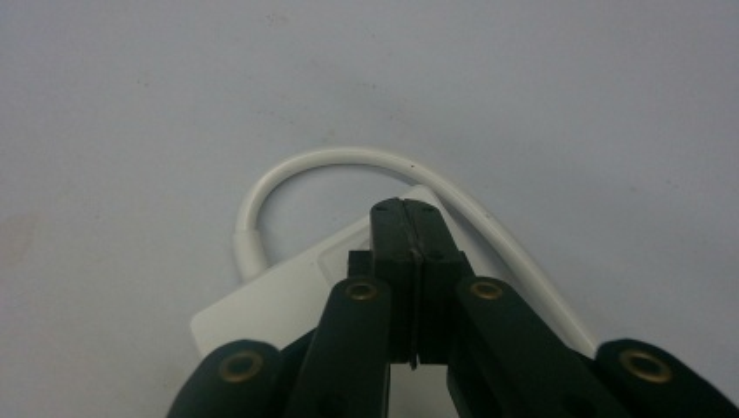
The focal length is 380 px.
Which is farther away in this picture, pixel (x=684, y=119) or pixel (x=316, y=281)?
The more distant is pixel (x=684, y=119).
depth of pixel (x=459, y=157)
I'd say 151 mm.
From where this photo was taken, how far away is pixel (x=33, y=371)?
The camera is 132 mm from pixel (x=33, y=371).
